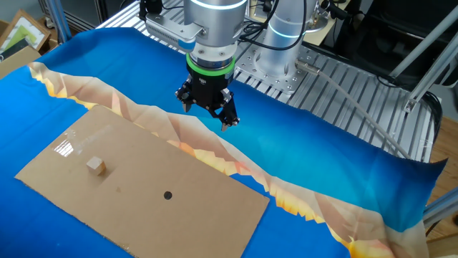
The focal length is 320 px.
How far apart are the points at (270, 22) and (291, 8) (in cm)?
10.9
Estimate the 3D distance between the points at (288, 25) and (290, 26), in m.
0.007
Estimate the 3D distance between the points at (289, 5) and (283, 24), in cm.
6.5
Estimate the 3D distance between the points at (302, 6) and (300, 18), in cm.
4.0
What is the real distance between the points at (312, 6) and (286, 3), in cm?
7.8
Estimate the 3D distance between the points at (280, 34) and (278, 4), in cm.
8.9
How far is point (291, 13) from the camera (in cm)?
95.4
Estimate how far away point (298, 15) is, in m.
0.956
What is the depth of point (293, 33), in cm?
100.6
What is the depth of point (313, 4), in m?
0.950
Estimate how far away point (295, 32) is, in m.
1.005
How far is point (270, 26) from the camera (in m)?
1.038
